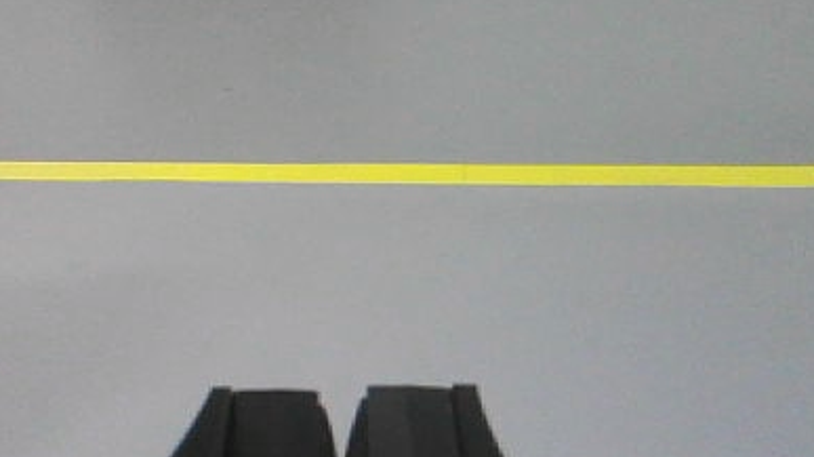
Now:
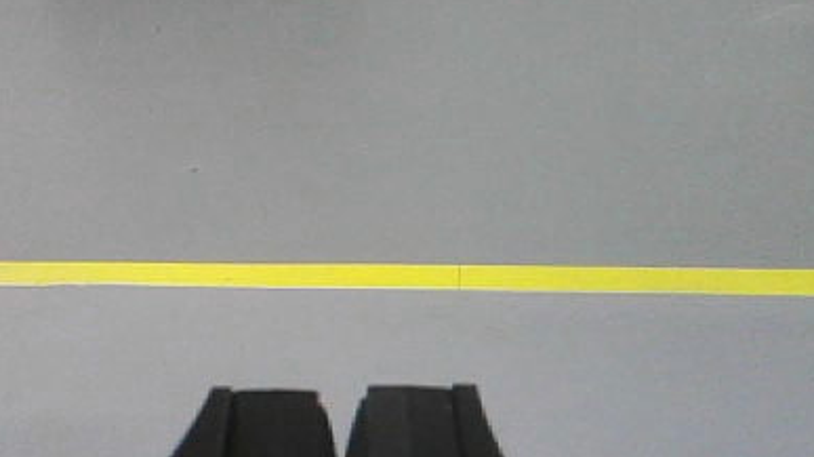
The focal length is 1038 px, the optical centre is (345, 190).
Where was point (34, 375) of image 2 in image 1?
[89, 249]
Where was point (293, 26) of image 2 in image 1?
out of view
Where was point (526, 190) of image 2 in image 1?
[525, 104]
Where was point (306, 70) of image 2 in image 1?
[327, 7]
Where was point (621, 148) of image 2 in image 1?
[611, 70]
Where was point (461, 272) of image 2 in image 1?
[464, 169]
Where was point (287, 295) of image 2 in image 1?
[309, 187]
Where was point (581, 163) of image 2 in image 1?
[575, 82]
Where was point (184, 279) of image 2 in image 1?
[218, 174]
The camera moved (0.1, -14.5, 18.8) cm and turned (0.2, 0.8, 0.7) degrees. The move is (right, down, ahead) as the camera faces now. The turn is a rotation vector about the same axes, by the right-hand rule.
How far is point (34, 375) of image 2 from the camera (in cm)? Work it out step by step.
Same point in image 1: (89, 249)
Lens distortion: small
Corrected for the turn = (89, 249) rotated by (-0.2, -0.8, -0.7) degrees = (74, 256)
Shift in y = 256 − 375 = -119 px
Pixels from centre = 256 − 190 = 66 px
Depth = (focal length × move down − pixels from centre × move ahead) ÷ shift = (1038 × (-14.5) − 66 × 18.8) ÷ (-119) = (-15051 − 1240.8) ÷ (-119) = -16291.8 ÷ (-119) = 136.9 cm
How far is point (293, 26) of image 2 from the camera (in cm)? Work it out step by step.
Same point in image 1: out of view, so can't triangulate
Depth ≈ 210.2 cm
